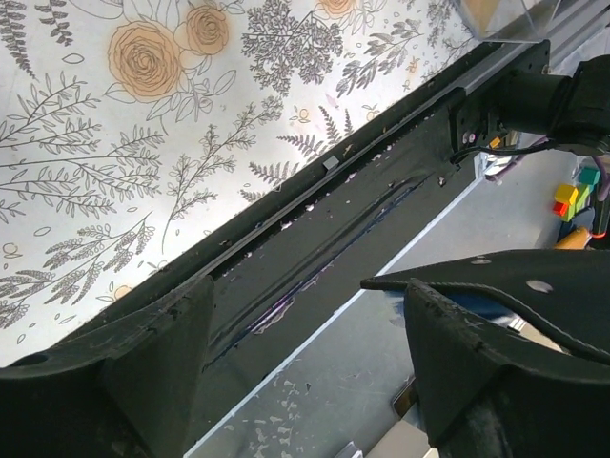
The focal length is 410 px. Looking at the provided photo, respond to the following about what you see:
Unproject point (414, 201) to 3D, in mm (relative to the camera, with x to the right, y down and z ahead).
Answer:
(113, -28, 423)

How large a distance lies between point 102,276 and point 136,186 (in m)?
0.058

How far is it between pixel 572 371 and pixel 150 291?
0.253 metres

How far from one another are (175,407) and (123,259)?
6.35 inches

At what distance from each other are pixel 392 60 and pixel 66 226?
275mm

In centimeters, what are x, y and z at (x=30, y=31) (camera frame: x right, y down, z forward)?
(-12.6, -9.0, 18.9)

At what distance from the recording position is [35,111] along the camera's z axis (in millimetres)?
199

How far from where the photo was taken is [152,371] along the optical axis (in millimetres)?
95

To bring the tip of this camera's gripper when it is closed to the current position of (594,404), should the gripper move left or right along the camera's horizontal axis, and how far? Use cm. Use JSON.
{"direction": "right", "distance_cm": 3.5}

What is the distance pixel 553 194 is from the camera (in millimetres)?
690

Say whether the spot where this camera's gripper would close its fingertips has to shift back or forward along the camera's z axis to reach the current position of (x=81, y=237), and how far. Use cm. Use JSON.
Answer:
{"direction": "forward", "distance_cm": 8.2}

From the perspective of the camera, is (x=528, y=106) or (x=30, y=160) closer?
(x=30, y=160)

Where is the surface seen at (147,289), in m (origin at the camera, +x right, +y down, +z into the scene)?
(-0.103, 0.040, 0.269)

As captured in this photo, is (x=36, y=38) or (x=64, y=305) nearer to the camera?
(x=36, y=38)

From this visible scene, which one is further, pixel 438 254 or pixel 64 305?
pixel 438 254

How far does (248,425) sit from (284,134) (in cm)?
26.1

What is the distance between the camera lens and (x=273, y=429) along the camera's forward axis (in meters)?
0.398

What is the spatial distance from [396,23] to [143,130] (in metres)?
0.222

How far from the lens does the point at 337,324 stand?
1.345ft

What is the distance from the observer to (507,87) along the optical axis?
0.446m

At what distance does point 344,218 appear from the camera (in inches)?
14.48

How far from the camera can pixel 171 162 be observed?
25.1cm

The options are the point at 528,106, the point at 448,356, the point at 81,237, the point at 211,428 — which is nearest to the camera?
the point at 448,356

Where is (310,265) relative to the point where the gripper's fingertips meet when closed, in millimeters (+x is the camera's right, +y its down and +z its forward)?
(4, 12, 208)

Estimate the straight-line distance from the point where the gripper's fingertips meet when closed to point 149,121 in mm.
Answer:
148

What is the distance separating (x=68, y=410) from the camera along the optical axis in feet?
0.207

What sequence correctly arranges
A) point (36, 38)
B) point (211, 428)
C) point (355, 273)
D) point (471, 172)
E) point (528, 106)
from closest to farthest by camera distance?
1. point (36, 38)
2. point (211, 428)
3. point (355, 273)
4. point (528, 106)
5. point (471, 172)
